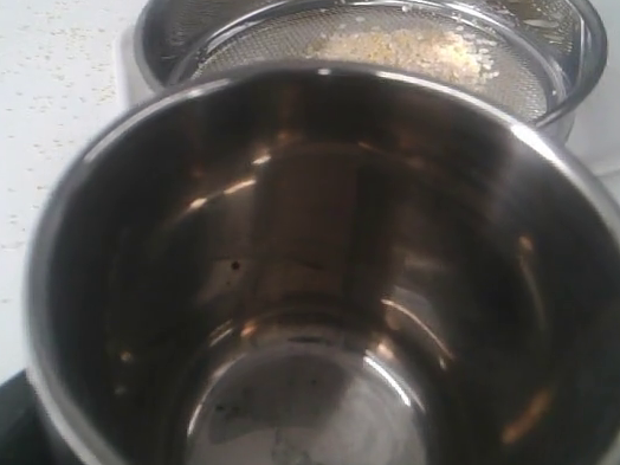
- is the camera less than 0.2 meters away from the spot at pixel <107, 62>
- no
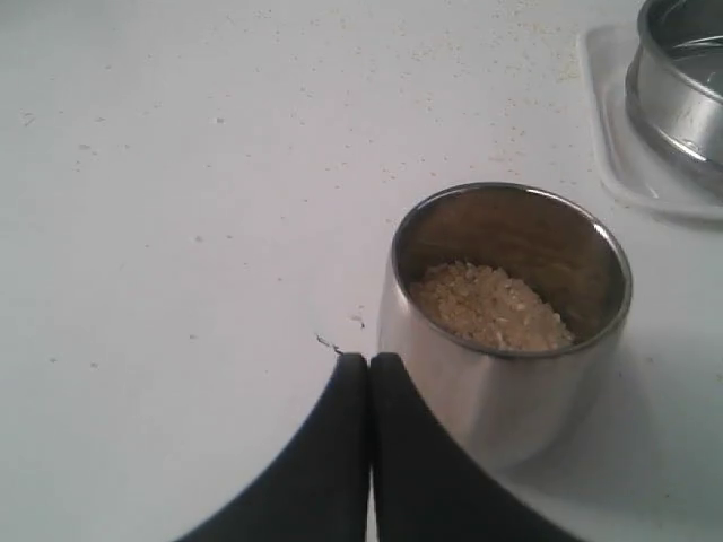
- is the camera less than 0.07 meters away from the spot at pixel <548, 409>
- no
